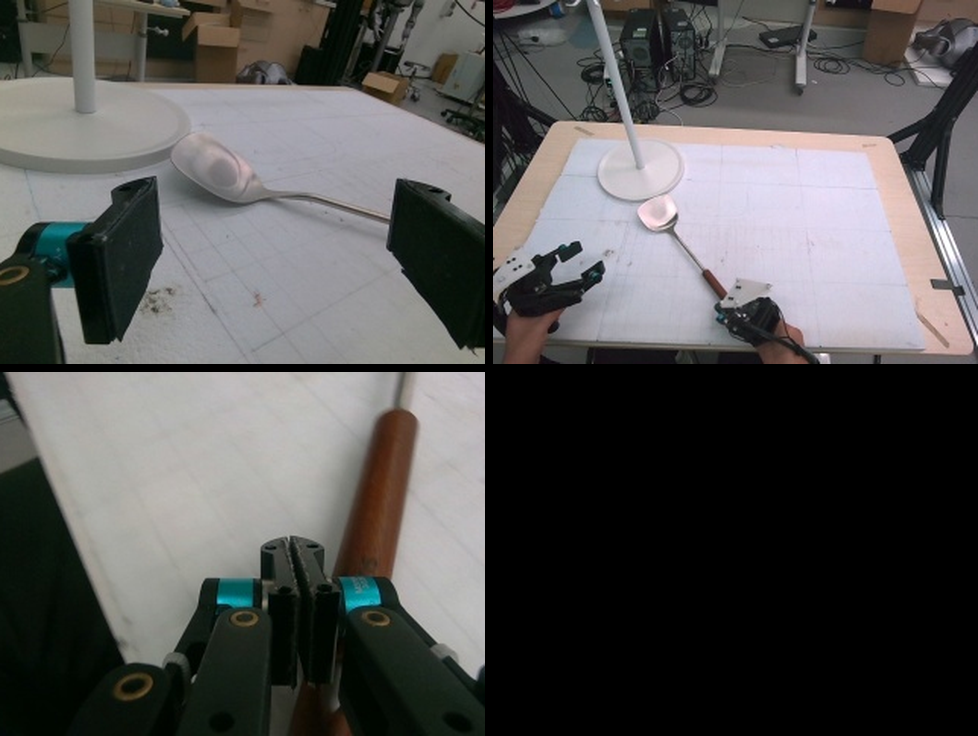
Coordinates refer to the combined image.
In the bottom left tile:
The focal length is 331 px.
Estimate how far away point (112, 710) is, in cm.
4.9
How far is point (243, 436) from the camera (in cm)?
14.8
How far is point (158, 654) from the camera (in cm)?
10.7
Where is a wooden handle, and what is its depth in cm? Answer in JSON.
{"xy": [379, 500], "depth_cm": 12.0}
